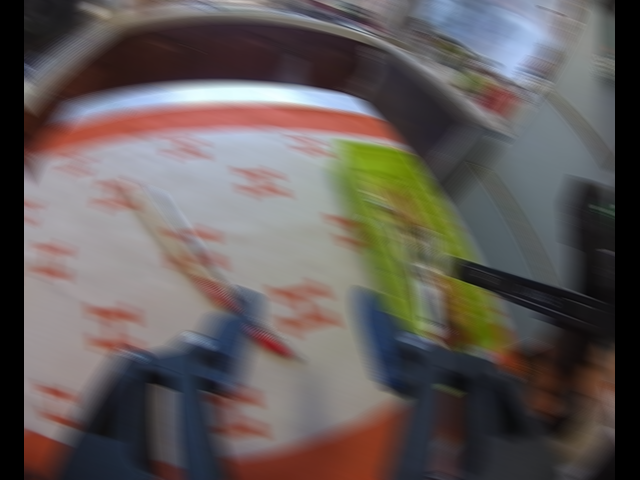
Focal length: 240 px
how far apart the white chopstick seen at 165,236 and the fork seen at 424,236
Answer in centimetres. about 27.4 centimeters
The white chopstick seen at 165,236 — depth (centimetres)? about 19.6 centimeters
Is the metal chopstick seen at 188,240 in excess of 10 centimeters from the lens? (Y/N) Y
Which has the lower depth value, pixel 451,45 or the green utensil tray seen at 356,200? the green utensil tray seen at 356,200
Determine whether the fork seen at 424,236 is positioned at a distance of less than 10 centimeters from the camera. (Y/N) N
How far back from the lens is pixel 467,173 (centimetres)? about 68.7 centimeters
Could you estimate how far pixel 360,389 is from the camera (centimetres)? about 18.4 centimeters
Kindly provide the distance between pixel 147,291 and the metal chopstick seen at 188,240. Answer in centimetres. about 6.3 centimeters
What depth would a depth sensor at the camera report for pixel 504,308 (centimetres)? about 53.2 centimeters
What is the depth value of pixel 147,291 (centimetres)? about 16.8 centimeters
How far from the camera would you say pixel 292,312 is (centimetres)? about 20.5 centimeters
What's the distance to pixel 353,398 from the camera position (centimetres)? about 17.8 centimeters
